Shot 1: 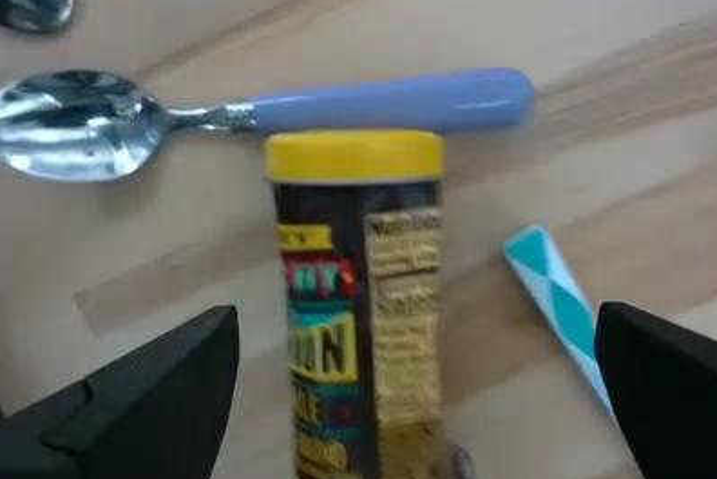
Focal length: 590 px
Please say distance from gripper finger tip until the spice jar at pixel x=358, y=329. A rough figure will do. About 4 cm.
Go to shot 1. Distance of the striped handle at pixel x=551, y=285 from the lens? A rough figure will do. Approximately 19 cm.
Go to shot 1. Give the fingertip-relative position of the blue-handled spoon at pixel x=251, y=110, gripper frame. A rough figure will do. 5 cm to the left, 3 cm up and 9 cm forward in the hand's frame.
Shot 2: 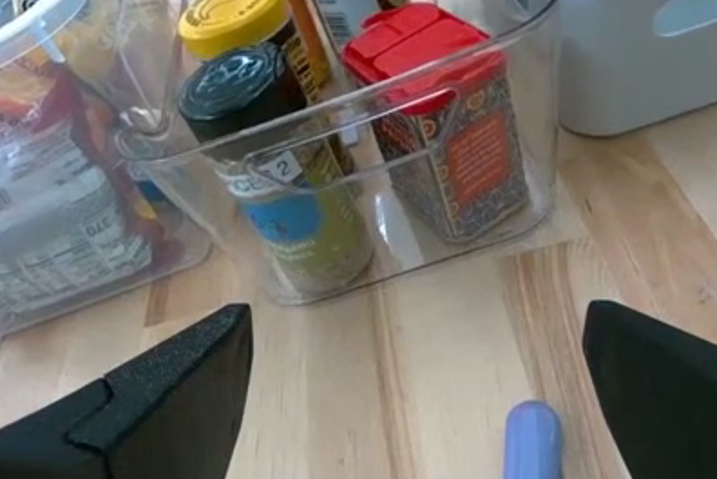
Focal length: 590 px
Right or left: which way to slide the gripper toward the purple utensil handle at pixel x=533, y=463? Easy: right.
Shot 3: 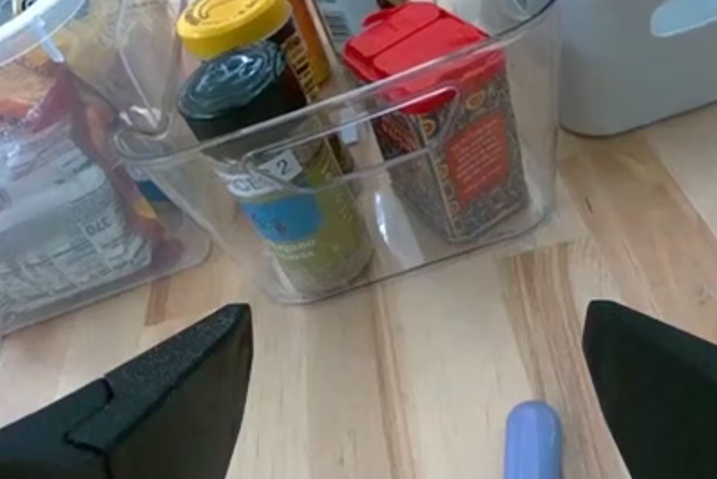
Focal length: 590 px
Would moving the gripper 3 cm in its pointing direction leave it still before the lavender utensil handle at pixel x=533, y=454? yes
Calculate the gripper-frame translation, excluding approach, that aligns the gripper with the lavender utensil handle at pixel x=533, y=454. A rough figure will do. Translate 4 cm to the right and 8 cm down.
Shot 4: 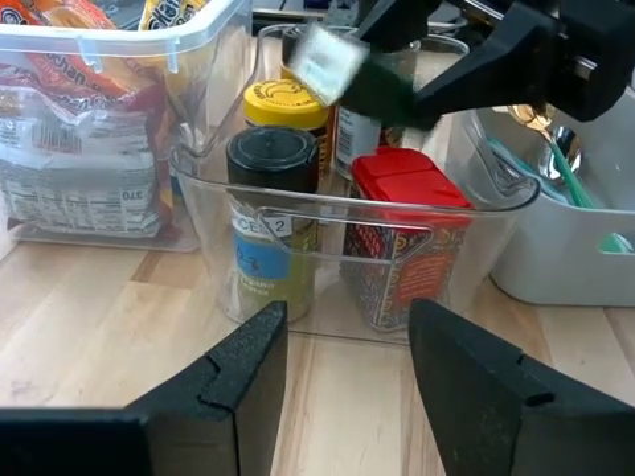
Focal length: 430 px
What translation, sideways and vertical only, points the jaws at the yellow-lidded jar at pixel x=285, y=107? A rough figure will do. 2 cm to the left and 5 cm up in the gripper's own frame.
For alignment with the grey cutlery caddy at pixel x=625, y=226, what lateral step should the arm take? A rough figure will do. 15 cm to the right, roughly.
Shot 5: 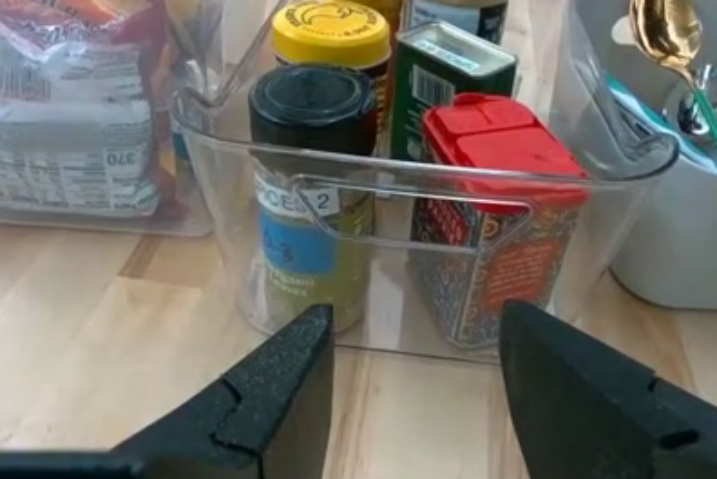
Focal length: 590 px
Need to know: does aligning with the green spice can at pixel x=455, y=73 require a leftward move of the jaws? no
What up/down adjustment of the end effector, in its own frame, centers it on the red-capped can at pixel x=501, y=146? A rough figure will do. Jog 1 cm up.
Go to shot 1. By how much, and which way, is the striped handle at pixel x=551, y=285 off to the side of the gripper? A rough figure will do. 5 cm to the right to line up with the striped handle at pixel x=551, y=285.
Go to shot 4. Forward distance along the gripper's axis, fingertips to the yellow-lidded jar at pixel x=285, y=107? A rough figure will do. That'd be 15 cm.
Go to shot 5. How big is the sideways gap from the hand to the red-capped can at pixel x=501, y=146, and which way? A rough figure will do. About 4 cm to the right, I think.
